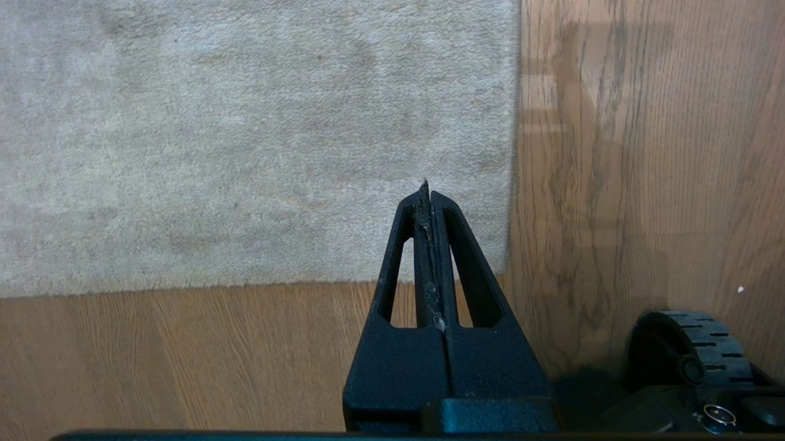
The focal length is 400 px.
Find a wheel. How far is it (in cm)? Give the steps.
Position in the image: (685, 351)
Edge pixels: (628, 351), (740, 346)
Size in the image = √((740 − 628)² + (351 − 346)²) = 112 px
Physical size ≈ 12.9 cm
Depth = focal length × physical size ÷ size in the image = 400 × 12.9 ÷ 112 = 46.1 cm
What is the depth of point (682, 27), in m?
0.430
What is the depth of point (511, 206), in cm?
50.0
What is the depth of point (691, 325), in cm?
45.0
